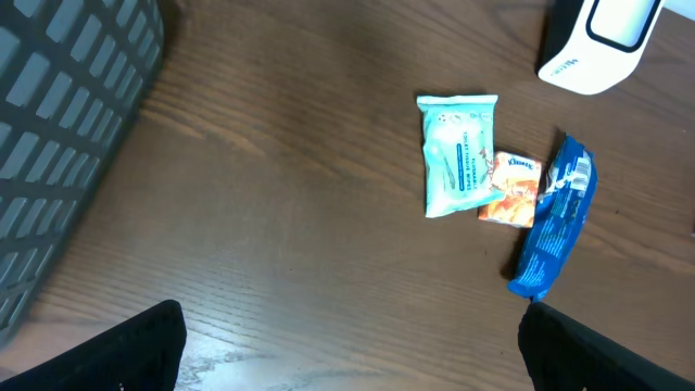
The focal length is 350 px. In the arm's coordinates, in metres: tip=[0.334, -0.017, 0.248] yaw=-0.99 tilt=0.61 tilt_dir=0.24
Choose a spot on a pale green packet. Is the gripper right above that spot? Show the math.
Pale green packet: pixel (457, 124)
Spot straight below the gripper: (288, 260)
Gap right in the image ≈ 0.168 m
Gap up in the image ≈ 0.141 m
Image right, in the arm's axes = (cos(yaw), sin(yaw)) = (cos(-0.99), sin(-0.99)) = (0.549, -0.836)
Image up, in the arm's axes = (-sin(yaw), cos(yaw)) = (0.836, 0.549)
Move = gap right * image right + gap up * image up = 0.168 * (0.549, -0.836) + 0.141 * (0.836, 0.549) = (0.210, -0.063) m
Goal = tip + move = (0.334, -0.017) + (0.210, -0.063) = (0.544, -0.080) m
Distance to move = sqrt(0.210^2 + (-0.063)^2) = 0.219 m
Lined up (within 0.02 m)? 0.219 >= 0.02, so no
